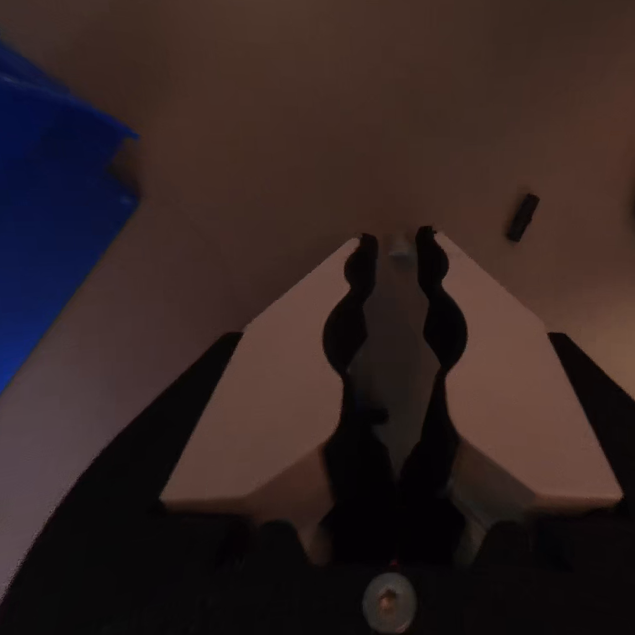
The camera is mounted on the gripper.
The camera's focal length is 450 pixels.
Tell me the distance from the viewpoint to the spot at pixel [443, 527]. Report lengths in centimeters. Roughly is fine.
I'd say 14 centimeters.

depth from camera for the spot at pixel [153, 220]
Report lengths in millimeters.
Roughly 174 millimeters from the viewpoint.

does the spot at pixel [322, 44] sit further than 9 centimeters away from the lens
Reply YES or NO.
YES.

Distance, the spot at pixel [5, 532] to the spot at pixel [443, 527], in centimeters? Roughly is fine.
15 centimeters or so.

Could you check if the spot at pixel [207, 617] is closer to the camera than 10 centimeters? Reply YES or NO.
YES.

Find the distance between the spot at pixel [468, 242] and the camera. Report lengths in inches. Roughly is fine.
It's roughly 6 inches from the lens.

